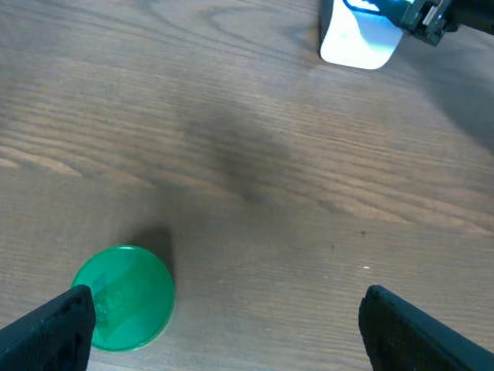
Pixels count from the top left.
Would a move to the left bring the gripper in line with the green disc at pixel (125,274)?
Yes
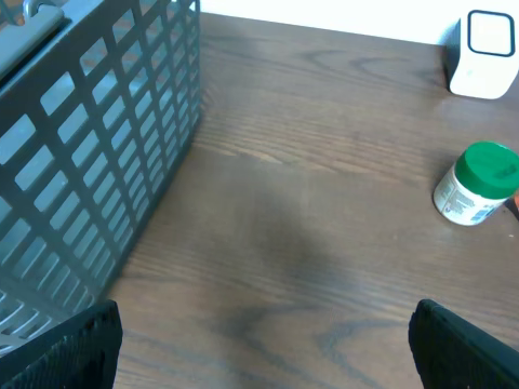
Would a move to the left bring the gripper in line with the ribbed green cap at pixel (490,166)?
No
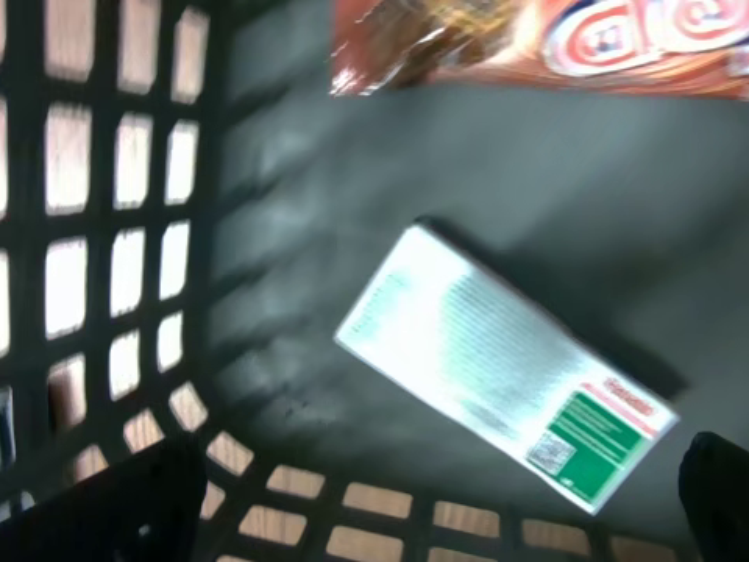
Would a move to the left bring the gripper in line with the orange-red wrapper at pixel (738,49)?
No
